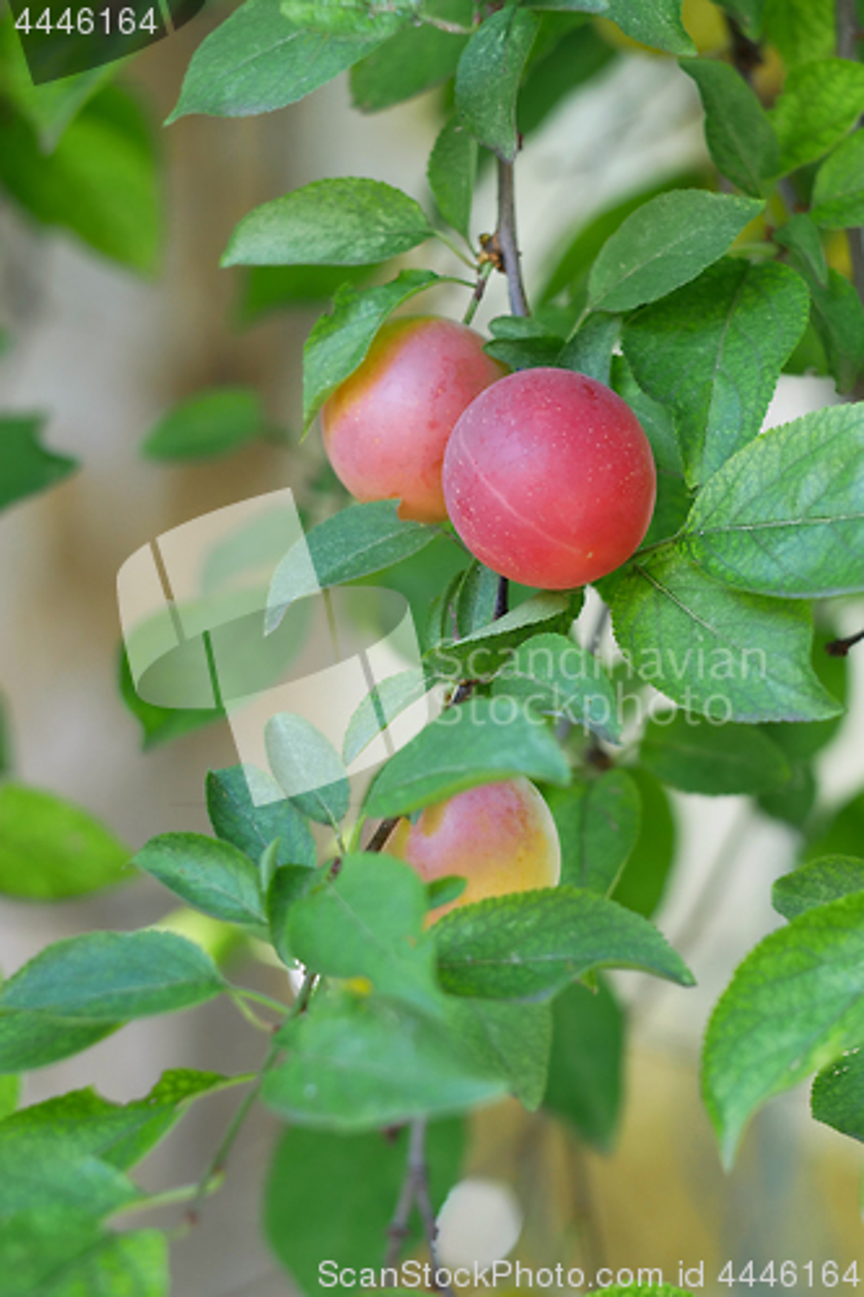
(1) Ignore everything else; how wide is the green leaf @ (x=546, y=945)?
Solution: ~0.6 inches
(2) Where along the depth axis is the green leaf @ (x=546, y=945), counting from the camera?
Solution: ~10.5 inches
